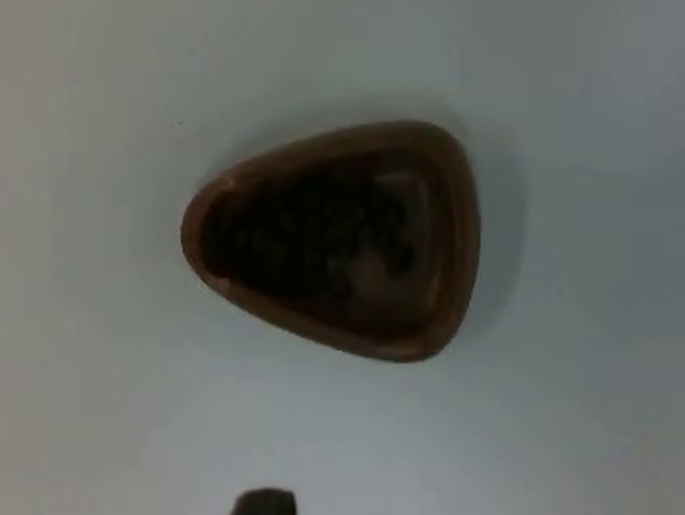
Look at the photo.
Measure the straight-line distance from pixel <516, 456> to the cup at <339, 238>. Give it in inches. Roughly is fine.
I get 4 inches.
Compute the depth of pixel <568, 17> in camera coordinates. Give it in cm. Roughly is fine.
It's about 33 centimeters away.
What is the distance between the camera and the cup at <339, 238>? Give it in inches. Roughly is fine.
Approximately 13 inches.
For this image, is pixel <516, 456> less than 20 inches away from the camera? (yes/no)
yes
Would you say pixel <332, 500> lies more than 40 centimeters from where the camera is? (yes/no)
no
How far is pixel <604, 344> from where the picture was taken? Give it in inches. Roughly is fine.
13 inches, roughly.
